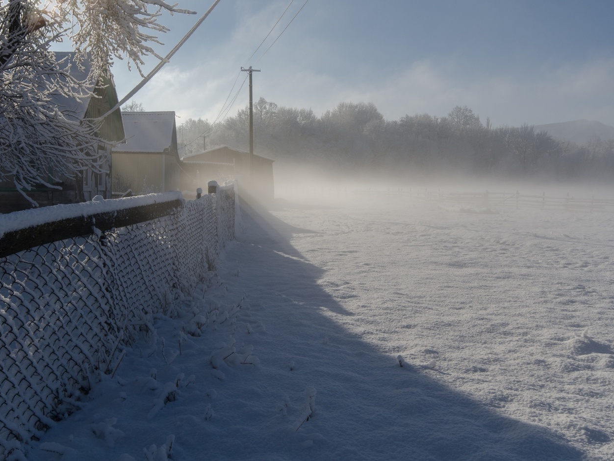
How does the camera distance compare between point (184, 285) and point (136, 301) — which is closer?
point (136, 301)

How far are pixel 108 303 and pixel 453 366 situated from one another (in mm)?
2565

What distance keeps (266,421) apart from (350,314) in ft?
7.33

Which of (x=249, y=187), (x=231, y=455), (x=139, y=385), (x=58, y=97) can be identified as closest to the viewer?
(x=231, y=455)

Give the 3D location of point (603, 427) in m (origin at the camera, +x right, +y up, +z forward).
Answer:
(1.74, -1.15, 2.27)

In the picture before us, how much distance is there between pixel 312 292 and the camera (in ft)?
17.2

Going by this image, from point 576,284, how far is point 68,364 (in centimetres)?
641

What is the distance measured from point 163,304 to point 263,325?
0.96 m

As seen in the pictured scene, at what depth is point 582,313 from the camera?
14.6ft

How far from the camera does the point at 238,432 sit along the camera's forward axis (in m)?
2.13

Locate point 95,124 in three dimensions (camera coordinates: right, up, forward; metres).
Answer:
(-5.11, 2.57, 9.79)

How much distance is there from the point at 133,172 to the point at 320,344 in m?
23.6

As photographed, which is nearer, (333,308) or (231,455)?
(231,455)

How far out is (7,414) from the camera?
188 centimetres

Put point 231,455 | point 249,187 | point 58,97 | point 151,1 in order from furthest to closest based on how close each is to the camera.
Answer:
point 249,187, point 58,97, point 151,1, point 231,455

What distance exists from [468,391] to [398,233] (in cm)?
937

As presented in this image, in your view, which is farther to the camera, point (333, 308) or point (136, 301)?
point (333, 308)

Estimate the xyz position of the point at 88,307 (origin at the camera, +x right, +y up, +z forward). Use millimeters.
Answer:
(-1354, -474, 2508)

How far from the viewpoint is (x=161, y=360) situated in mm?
2936

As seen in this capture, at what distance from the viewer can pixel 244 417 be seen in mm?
2277

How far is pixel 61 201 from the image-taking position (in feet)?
40.7

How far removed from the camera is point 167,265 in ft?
12.9

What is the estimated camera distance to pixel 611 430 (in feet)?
7.36
